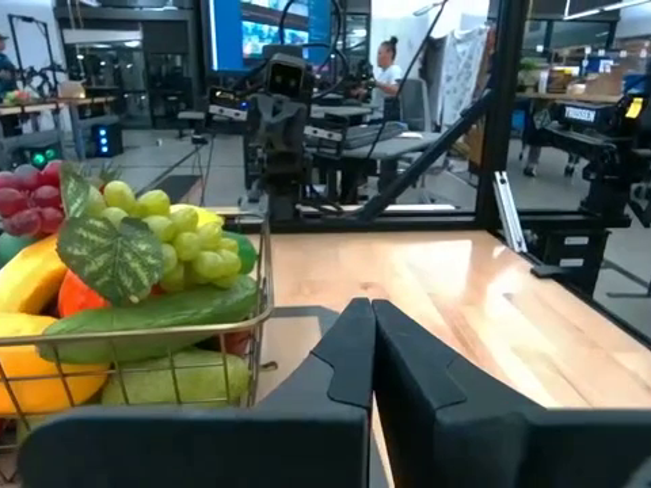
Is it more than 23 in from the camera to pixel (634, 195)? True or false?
True.

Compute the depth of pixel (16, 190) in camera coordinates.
Pixel (16, 190) sits about 33.1 cm away.

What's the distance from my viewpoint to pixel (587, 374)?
The camera is 38.4 cm from pixel (587, 374).

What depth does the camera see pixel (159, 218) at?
It's roughly 28.4 cm from the lens.

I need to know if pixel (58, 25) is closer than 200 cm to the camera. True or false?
False.

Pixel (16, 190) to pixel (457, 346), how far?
Straight line: 40.1 cm.

